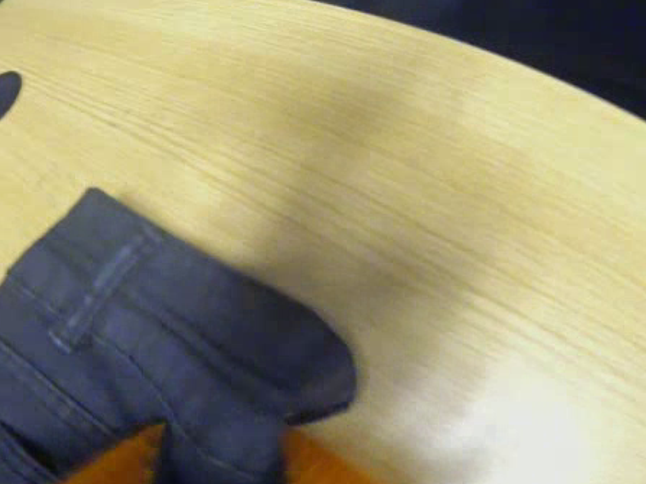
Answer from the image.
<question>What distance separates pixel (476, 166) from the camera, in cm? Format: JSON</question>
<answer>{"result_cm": 15.3}</answer>
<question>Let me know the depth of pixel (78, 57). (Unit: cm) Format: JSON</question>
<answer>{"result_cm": 21.3}</answer>
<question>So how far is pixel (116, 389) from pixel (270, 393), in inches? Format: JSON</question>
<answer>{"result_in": 2.1}</answer>
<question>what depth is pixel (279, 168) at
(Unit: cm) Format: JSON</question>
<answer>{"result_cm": 16.5}</answer>
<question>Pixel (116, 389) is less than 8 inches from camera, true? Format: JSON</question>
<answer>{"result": true}</answer>
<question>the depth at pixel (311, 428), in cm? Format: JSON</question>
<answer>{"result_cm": 13.2}</answer>
